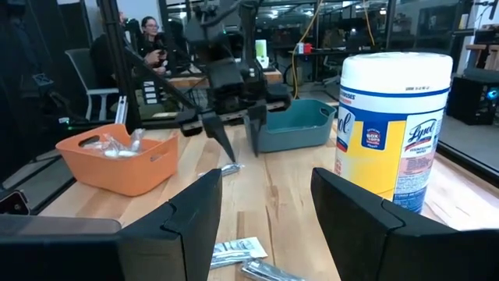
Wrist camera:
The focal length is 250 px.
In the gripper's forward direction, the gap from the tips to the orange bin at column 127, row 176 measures 26.9 cm.
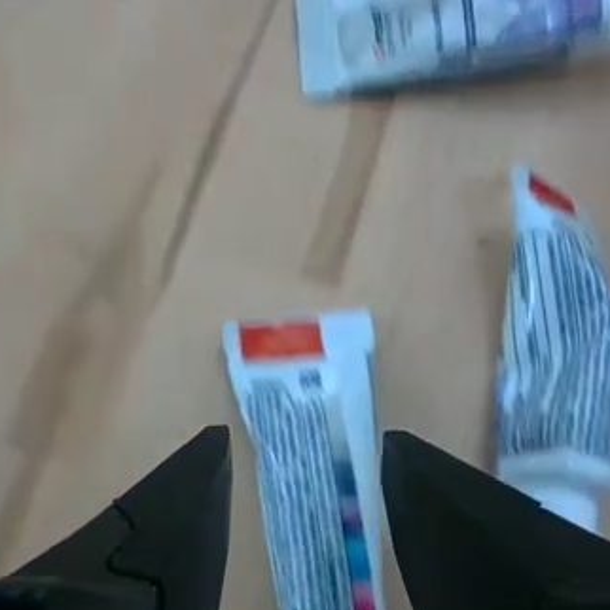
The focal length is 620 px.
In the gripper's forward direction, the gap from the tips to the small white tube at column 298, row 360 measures 4.0 cm.
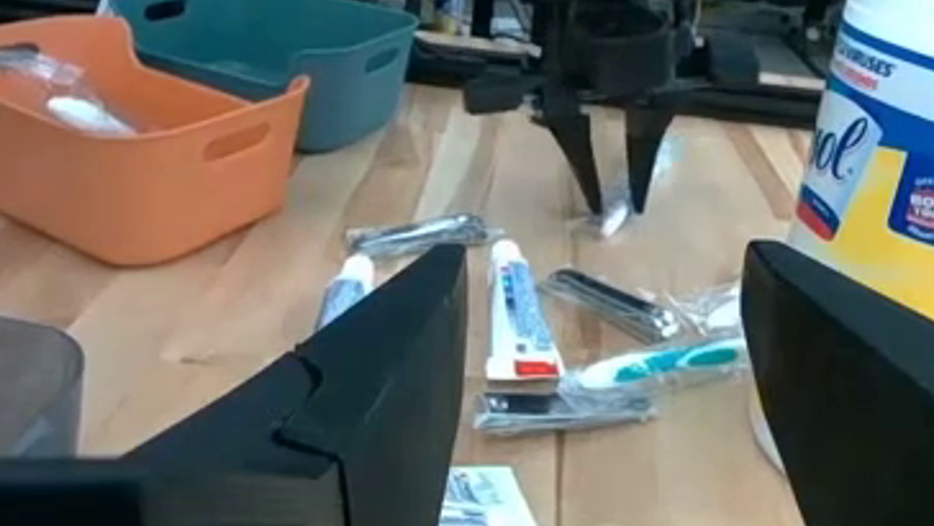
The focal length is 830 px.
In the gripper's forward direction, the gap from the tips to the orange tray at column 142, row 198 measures 27.3 cm.
